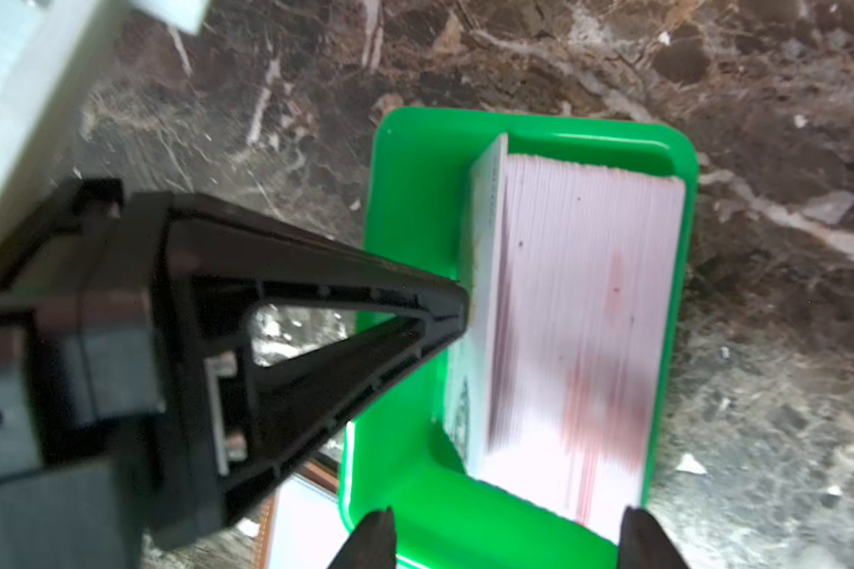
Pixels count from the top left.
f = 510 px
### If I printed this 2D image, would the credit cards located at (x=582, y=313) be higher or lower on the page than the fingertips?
Higher.

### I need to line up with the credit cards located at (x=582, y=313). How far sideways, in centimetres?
2.1 cm to the right.

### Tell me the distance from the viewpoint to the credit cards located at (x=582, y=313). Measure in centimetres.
12.8 cm.

